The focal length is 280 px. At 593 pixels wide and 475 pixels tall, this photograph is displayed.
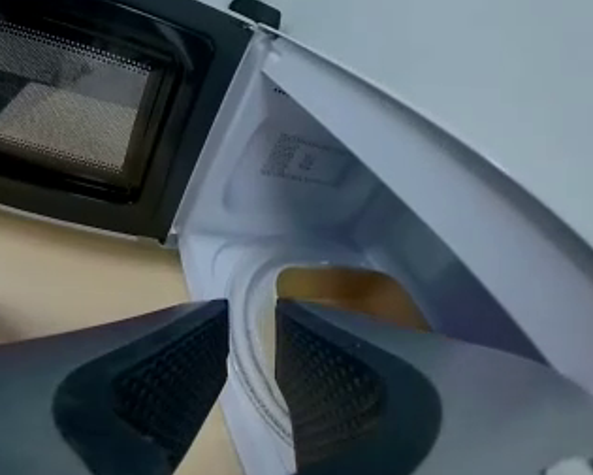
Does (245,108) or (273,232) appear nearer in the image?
(245,108)

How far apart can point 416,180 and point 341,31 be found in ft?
4.848

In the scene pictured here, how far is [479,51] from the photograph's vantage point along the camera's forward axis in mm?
718

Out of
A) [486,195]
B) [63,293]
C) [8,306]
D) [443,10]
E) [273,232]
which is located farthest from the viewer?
[443,10]

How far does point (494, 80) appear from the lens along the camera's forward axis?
701mm

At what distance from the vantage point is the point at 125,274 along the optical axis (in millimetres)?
254

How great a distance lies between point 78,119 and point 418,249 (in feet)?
1.408

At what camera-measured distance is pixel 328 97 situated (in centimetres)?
13.5

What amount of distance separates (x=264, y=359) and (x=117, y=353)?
184mm

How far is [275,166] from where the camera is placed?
312 mm

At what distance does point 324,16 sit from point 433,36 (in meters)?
0.748

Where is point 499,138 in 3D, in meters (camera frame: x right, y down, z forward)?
(0.607, -0.252, 0.719)

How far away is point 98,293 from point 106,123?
154 millimetres

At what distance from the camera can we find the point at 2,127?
0.156 m

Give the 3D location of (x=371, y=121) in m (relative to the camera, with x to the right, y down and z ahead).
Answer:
(0.034, -0.049, 0.115)

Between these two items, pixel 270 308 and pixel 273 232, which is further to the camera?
pixel 273 232

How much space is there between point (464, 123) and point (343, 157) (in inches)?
27.43

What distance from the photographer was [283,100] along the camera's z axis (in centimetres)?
21.7

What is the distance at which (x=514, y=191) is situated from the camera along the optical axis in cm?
7.6

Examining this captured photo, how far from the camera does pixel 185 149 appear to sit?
223mm

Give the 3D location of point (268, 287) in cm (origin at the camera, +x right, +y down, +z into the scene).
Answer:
(-2.8, 5.1, 29.0)

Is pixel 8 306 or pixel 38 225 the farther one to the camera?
pixel 38 225

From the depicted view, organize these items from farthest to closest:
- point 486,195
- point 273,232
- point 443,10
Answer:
1. point 443,10
2. point 273,232
3. point 486,195
